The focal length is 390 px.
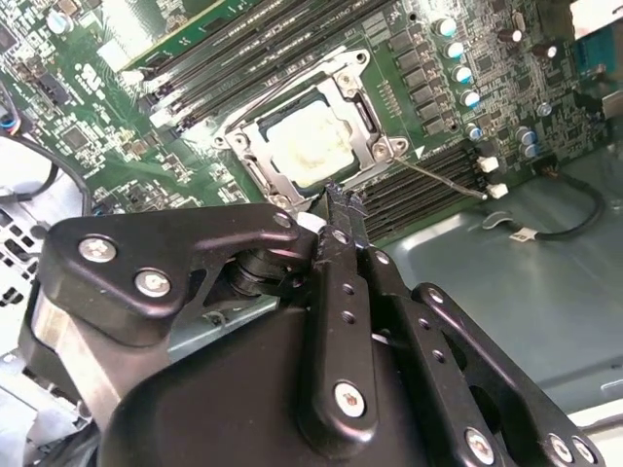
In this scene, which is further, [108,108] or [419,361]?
[108,108]

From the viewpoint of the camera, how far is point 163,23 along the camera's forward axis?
0.20 metres

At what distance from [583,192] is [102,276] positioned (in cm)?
24.1

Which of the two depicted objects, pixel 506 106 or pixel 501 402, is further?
pixel 506 106

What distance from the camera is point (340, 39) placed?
202mm

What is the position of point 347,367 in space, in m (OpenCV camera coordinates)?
(0.007, 0.024, 0.068)

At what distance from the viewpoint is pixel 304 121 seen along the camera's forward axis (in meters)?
0.22

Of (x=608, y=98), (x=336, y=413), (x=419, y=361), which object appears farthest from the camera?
(x=608, y=98)

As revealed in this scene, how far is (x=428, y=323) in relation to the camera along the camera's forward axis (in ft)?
0.31

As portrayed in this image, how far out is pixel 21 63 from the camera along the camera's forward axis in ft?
0.68

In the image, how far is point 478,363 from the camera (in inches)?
3.90

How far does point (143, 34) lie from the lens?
200 millimetres

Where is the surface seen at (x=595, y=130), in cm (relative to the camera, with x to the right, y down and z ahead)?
(17.1, -6.0, 22.8)

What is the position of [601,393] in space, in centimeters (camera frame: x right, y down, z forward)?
(10.4, 5.8, 13.6)

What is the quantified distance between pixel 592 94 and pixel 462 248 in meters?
0.11

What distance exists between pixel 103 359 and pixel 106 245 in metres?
0.02

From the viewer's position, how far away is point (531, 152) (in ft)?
0.75

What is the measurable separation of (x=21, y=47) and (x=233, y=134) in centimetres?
11.8

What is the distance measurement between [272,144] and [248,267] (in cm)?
13.2

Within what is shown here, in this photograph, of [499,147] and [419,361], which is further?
[499,147]

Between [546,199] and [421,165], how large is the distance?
0.250 ft

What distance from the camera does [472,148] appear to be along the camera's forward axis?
223 mm

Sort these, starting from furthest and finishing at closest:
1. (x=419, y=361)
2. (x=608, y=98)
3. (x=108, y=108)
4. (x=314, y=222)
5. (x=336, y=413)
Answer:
(x=108, y=108) → (x=608, y=98) → (x=314, y=222) → (x=419, y=361) → (x=336, y=413)
